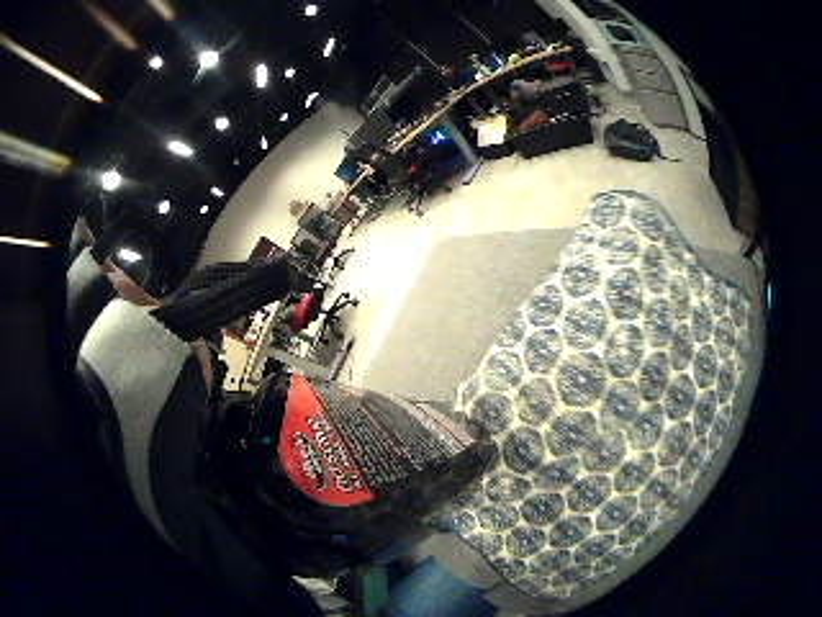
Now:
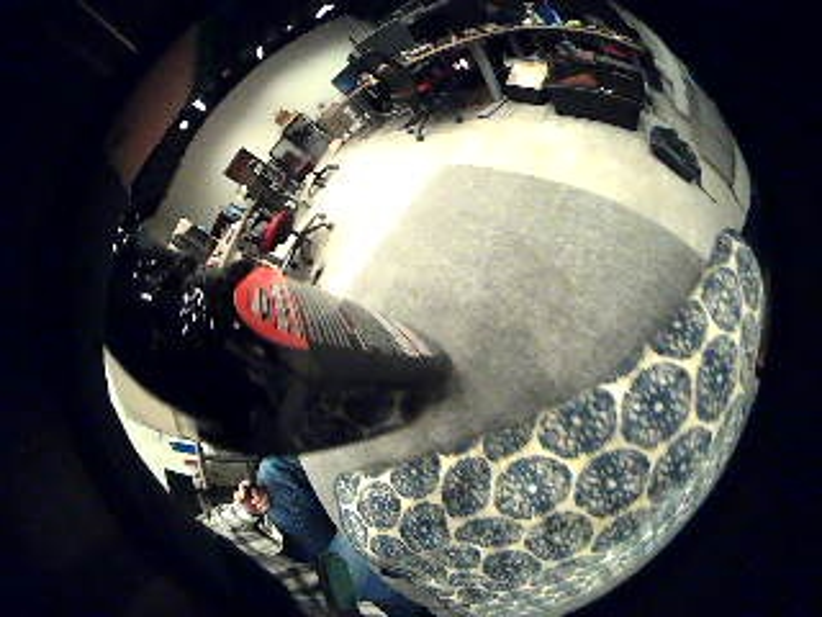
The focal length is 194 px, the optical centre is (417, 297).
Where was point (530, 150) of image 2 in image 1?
[509, 202]
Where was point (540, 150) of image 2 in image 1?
[517, 199]
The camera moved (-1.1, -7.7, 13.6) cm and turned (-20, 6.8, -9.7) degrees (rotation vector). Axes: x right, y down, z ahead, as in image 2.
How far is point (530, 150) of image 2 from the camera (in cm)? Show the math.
In image 1: (509, 202)
Lens distortion: too large to triangulate
Depth by eye ≈ 84.9 cm
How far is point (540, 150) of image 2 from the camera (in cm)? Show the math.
In image 1: (517, 199)
Lens distortion: too large to triangulate
Depth by eye ≈ 80.7 cm
